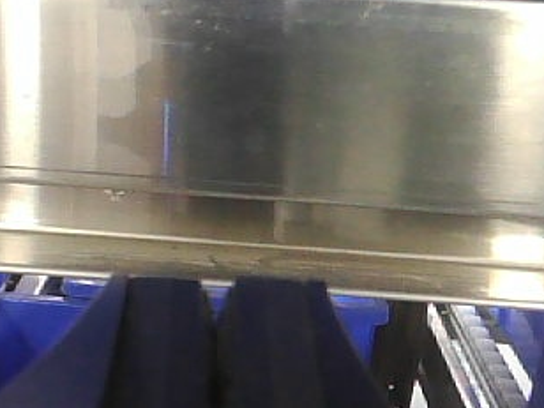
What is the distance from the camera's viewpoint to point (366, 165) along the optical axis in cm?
27.6

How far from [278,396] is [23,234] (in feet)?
0.681

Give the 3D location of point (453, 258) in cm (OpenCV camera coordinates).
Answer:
(5.9, 1.8, 29.5)

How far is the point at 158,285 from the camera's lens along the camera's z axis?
11.8 cm

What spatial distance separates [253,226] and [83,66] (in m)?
0.076

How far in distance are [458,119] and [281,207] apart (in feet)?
0.201

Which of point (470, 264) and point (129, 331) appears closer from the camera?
point (129, 331)

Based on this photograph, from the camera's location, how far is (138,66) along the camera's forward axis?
26.1cm

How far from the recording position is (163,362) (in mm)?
99

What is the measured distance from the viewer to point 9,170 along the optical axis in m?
0.276

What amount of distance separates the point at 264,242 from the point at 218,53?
0.218 ft

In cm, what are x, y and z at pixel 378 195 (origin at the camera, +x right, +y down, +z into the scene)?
(3.4, -0.3, 28.1)

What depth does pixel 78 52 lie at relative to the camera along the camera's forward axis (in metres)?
0.258

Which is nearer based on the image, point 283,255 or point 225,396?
point 225,396

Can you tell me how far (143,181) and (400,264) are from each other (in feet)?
0.288

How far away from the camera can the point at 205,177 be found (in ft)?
0.910

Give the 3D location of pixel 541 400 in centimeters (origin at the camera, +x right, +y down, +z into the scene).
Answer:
(14.7, 10.7, 50.4)

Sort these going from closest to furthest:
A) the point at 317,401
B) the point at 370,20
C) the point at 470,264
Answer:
the point at 317,401
the point at 370,20
the point at 470,264

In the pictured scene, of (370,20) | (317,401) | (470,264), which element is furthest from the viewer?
(470,264)

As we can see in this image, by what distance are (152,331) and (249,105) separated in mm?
169

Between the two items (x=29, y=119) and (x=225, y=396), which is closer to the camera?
(x=225, y=396)

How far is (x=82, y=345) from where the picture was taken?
100 mm

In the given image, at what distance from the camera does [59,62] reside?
0.852 ft
